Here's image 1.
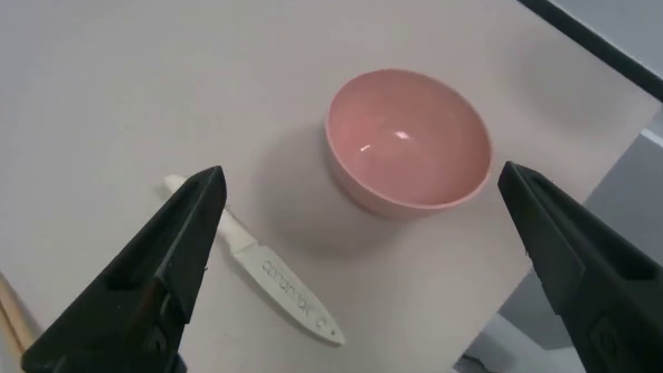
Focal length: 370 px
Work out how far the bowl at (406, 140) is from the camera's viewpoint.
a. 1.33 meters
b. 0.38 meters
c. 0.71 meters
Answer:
b. 0.38 meters
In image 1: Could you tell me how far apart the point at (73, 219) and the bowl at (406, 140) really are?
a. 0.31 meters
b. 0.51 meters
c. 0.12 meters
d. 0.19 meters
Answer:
a. 0.31 meters
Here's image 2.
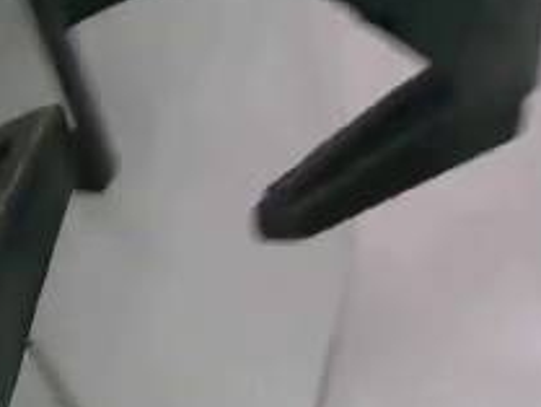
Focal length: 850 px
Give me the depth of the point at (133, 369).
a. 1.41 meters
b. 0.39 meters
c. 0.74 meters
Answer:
b. 0.39 meters
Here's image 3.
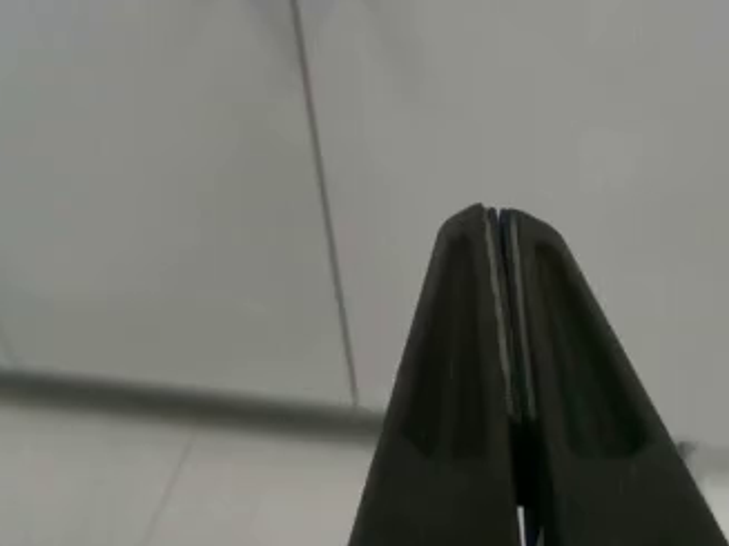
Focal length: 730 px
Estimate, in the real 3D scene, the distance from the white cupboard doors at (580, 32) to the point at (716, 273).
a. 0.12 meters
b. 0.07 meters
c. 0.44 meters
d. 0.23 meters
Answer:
d. 0.23 meters
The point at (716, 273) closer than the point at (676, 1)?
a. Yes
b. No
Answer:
b. No
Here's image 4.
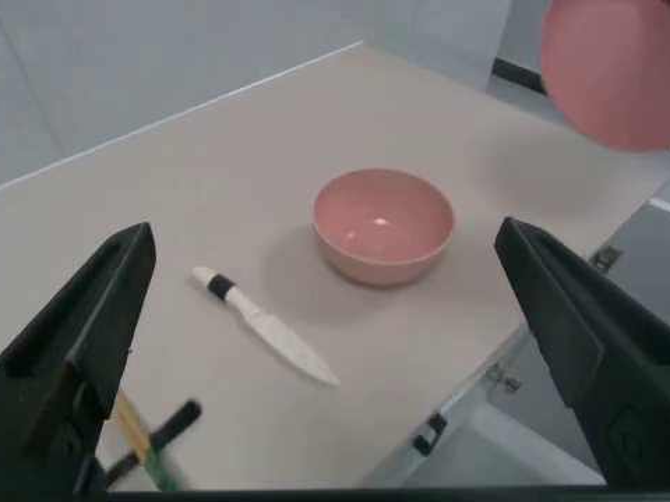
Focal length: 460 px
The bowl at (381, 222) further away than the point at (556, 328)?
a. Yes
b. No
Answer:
a. Yes
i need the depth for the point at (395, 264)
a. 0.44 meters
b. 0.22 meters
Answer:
a. 0.44 meters
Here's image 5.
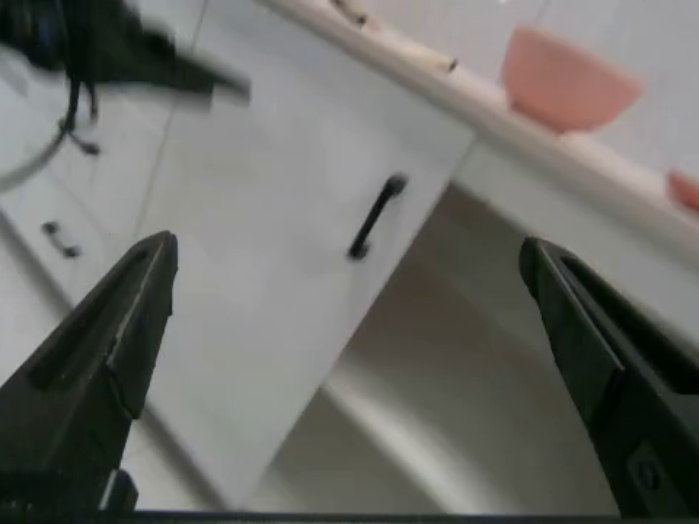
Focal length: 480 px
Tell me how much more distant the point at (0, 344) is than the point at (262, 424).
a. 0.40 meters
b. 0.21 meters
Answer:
b. 0.21 meters
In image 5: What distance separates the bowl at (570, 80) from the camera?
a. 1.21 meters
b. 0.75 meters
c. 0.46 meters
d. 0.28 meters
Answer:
c. 0.46 meters
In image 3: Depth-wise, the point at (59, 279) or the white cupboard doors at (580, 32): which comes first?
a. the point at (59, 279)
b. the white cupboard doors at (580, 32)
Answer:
b. the white cupboard doors at (580, 32)
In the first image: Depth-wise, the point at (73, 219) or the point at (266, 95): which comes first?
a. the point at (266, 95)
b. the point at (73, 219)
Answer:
b. the point at (73, 219)
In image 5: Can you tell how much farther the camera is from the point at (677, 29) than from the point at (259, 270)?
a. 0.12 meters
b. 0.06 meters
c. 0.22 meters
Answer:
c. 0.22 meters
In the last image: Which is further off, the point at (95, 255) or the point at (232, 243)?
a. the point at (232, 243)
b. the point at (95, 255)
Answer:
b. the point at (95, 255)
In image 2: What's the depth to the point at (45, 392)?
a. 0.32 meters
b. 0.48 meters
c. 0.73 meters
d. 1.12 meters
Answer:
a. 0.32 meters
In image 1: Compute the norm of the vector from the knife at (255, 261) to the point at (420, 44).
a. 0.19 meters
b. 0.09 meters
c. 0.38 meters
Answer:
c. 0.38 meters
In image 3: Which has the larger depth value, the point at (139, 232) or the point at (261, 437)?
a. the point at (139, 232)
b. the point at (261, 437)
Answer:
b. the point at (261, 437)
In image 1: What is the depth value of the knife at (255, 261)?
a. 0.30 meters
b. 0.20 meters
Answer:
a. 0.30 meters
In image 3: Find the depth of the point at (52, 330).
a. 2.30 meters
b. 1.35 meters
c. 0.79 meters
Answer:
c. 0.79 meters
